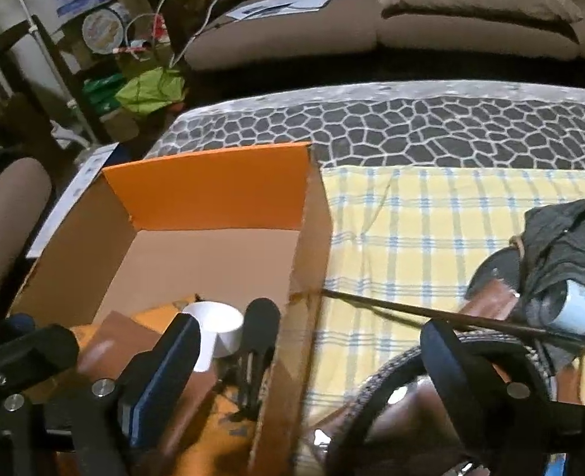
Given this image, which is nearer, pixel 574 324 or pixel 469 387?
pixel 469 387

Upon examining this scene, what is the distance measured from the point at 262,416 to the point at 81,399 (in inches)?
3.21

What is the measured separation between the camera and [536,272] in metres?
0.18

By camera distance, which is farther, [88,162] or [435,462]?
[88,162]

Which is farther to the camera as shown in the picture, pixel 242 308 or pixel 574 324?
pixel 242 308

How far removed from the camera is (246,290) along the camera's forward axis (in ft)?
0.96

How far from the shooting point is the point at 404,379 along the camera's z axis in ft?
0.58

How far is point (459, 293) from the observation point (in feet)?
0.80

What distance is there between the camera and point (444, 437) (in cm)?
16.4

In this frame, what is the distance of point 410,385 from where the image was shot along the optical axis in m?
0.18

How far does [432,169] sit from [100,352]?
13.79 inches

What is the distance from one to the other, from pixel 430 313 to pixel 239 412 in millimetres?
147

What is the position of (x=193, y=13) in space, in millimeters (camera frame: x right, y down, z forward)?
(-348, -760, 958)

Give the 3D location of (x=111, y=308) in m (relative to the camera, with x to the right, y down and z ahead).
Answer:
(-0.188, 0.073, 0.316)

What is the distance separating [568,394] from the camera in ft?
0.52

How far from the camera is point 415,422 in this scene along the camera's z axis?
170 mm

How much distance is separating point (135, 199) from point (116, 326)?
15.0 centimetres
